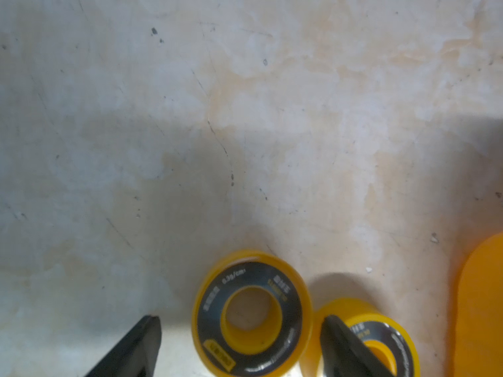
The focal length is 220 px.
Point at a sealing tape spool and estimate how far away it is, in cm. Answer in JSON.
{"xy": [246, 357], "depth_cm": 10.3}
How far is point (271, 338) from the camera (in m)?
0.106
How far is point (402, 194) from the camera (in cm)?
13.3
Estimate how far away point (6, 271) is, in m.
0.107
